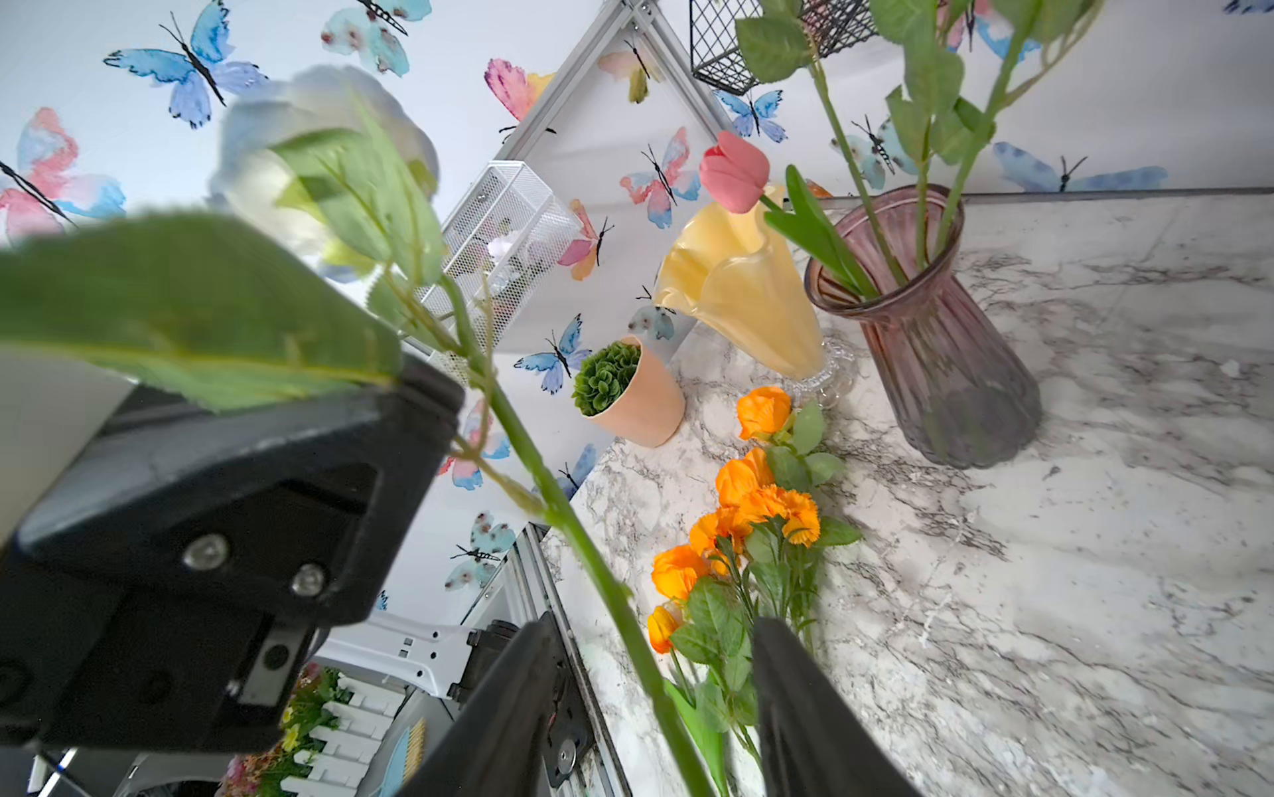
<question>From the camera's view, does putting your hand on the right side of the marigold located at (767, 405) and pushing move the marigold toward the purple vase located at (962, 363)?</question>
<answer>no</answer>
<question>If this photo were mirrored by mistake, on which side of the purple vase located at (962, 363) would the green succulent appear, right or left?</question>
<answer>right</answer>
<question>With focus locked on the marigold, does the purple vase located at (962, 363) sit behind the focus or in front of the focus?</question>
<answer>in front of the focus</answer>
<question>Would the purple vase located at (962, 363) need a longer hook than the green succulent to pull it in to the camera?</question>
<answer>no</answer>
